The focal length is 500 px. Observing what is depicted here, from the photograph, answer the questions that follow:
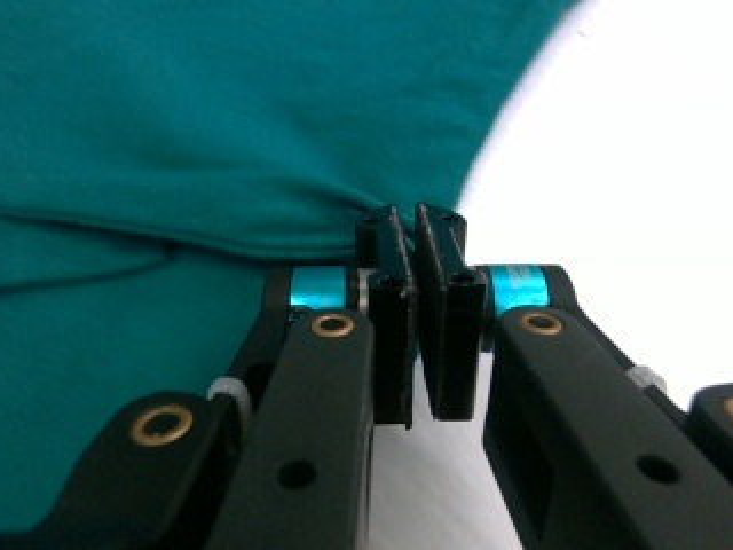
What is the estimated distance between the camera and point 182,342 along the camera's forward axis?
0.399 ft

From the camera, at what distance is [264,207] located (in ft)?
0.42

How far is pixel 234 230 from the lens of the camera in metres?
0.13

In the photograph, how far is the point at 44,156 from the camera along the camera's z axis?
0.13 m

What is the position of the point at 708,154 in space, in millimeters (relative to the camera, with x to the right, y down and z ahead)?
(104, -36, 150)

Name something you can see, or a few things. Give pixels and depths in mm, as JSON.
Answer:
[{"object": "sweater", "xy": [168, 127], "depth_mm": 137}]

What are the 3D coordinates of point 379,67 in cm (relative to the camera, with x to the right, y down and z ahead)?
(0.4, -6.3, 15.1)

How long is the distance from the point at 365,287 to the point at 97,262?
73 millimetres

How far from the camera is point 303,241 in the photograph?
130 mm

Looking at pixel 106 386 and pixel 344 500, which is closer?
pixel 344 500

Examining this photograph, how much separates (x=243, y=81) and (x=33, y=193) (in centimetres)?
6.6

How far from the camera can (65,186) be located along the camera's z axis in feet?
0.42

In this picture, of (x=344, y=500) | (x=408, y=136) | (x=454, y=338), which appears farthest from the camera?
(x=408, y=136)

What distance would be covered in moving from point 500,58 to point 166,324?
13.0cm

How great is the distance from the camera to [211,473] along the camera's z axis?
57mm

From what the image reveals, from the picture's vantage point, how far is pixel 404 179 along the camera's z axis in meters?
0.13

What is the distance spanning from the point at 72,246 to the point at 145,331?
0.03 metres

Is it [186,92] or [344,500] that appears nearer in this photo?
[344,500]
